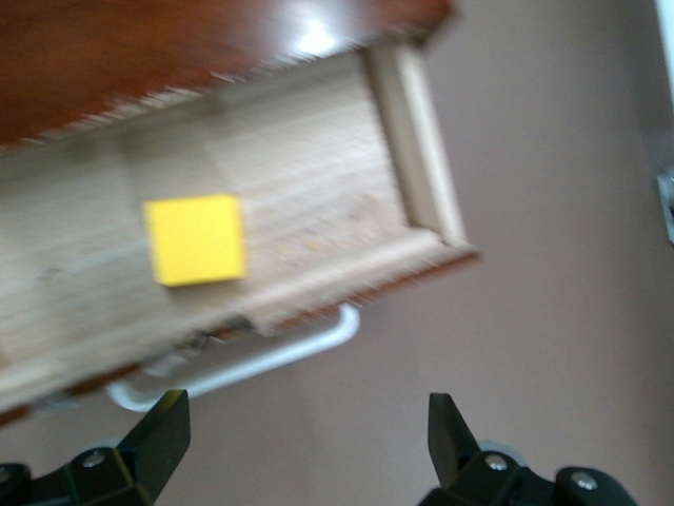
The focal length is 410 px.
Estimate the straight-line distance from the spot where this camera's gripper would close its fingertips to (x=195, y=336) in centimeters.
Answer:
10.6

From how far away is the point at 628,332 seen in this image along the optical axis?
19.40 inches

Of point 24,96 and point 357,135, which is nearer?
point 24,96

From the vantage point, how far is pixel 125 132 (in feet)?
0.879

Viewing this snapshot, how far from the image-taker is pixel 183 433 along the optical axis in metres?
0.145

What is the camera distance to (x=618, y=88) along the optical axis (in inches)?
17.98

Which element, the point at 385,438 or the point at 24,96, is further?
the point at 385,438

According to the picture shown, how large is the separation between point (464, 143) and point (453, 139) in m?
0.014

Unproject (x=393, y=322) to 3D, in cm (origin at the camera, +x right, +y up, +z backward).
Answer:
(5.8, -7.3, -44.2)

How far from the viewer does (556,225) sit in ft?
1.514

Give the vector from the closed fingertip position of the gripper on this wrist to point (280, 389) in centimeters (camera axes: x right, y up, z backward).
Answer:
(-5.1, -8.3, -26.7)

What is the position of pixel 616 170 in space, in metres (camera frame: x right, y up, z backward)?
(0.321, 0.098, -0.467)

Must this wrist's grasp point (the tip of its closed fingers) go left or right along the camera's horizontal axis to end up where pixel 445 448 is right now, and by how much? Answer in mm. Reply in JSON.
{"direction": "right", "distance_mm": 43}

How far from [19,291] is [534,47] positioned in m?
0.518

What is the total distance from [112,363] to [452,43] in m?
0.419

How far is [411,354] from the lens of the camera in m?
0.449

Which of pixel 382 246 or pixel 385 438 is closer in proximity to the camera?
pixel 382 246

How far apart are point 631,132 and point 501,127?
16.3 cm

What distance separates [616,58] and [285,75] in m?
0.400

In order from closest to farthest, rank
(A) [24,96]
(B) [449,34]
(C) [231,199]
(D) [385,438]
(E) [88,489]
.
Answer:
1. (E) [88,489]
2. (A) [24,96]
3. (C) [231,199]
4. (B) [449,34]
5. (D) [385,438]

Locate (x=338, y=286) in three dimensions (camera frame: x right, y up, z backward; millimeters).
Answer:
(-1, -20, -255)

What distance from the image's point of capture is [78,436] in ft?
1.323

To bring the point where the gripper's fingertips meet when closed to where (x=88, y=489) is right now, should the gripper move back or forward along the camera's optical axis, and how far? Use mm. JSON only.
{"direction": "back", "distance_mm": 68}

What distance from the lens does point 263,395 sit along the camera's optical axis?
1.405 feet

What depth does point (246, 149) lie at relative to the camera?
0.927ft

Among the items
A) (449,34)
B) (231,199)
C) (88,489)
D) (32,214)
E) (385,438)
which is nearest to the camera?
(88,489)

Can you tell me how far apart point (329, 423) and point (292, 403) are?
47 millimetres
